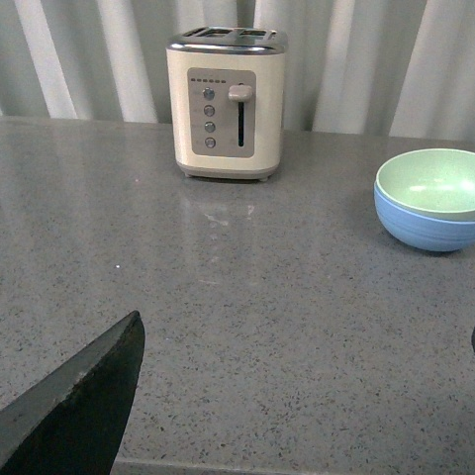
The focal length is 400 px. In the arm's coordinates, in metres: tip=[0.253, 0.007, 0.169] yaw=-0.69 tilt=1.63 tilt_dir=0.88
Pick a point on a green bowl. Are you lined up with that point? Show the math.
Green bowl: pixel (444, 183)
Spot straight below the gripper: below the image
Offset right in the image: about 0.208 m
Offset up in the image: about 0.371 m
Image right, in the arm's axes = (cos(yaw), sin(yaw)) = (cos(-0.69), sin(-0.69)) = (0.771, -0.637)
Image up, in the arm's axes = (-sin(yaw), cos(yaw)) = (0.637, 0.771)
Move = offset right * image right + offset up * image up = 0.208 * (0.771, -0.637) + 0.371 * (0.637, 0.771) = (0.397, 0.154) m
Goal = tip + move = (0.253, 0.007) + (0.397, 0.154) = (0.650, 0.161) m
Length of the move = sqrt(0.397^2 + 0.154^2) = 0.426 m
Lined up (within 0.02 m)? 0.426 >= 0.02, so no
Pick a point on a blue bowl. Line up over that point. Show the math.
Blue bowl: pixel (427, 233)
Spot straight below the gripper: below the image
Offset right in the image: about 0.153 m
Offset up in the image: about 0.269 m
Image right, in the arm's axes = (cos(yaw), sin(yaw)) = (cos(-0.69), sin(-0.69)) = (0.771, -0.637)
Image up, in the arm's axes = (-sin(yaw), cos(yaw)) = (0.637, 0.771)
Move = offset right * image right + offset up * image up = 0.153 * (0.771, -0.637) + 0.269 * (0.637, 0.771) = (0.289, 0.110) m
Goal = tip + move = (0.253, 0.007) + (0.289, 0.110) = (0.542, 0.117) m
Length of the move = sqrt(0.289^2 + 0.110^2) = 0.309 m
Already lined up (within 0.02 m)? 0.309 >= 0.02, so no
